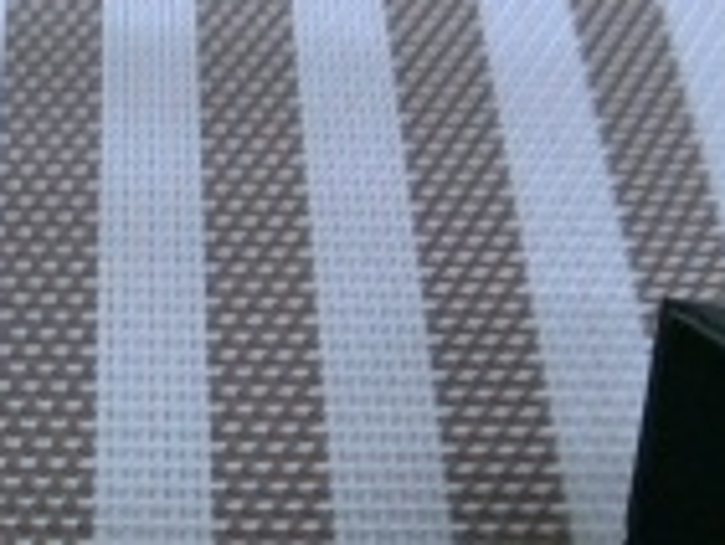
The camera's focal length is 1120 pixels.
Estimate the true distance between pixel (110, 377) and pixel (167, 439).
Approximately 0.3 in
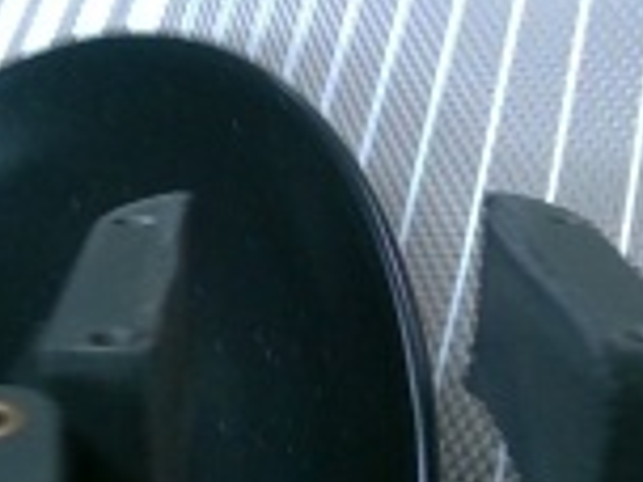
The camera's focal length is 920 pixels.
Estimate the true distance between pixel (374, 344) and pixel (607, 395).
Approximately 2.4 in
